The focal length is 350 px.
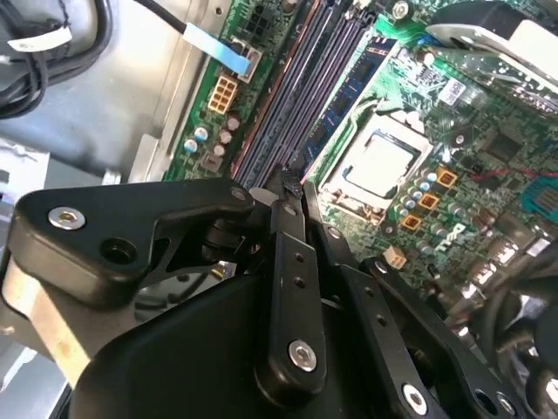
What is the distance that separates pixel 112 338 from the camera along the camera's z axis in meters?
0.063

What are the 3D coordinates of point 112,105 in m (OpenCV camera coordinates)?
(-0.103, -0.064, 0.213)

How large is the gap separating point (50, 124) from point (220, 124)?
11.2 centimetres

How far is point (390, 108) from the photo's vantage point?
203 millimetres

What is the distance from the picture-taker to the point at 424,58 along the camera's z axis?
188 mm

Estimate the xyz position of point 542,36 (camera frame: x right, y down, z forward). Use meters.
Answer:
(0.096, -0.063, 0.124)

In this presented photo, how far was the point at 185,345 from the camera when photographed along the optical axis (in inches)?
2.44

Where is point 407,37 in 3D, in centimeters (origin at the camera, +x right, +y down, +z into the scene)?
(7.0, -9.3, 18.6)

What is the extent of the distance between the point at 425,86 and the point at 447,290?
15.7 centimetres

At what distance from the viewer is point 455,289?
0.861ft

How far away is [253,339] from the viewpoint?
2.78 inches

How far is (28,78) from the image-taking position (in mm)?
184

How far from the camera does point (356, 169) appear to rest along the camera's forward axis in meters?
0.218

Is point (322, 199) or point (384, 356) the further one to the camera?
point (322, 199)

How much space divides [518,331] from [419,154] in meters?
0.117

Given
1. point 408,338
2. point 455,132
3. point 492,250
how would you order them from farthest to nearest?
point 492,250 → point 455,132 → point 408,338

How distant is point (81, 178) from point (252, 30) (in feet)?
0.459

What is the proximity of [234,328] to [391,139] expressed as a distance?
0.173 m

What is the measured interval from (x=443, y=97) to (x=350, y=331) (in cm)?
17.2

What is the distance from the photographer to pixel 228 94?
18.8 centimetres

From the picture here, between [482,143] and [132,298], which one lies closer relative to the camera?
[132,298]

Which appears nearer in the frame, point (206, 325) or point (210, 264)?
point (206, 325)

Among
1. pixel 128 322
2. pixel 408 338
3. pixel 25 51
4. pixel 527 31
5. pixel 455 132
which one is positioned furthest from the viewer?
pixel 455 132
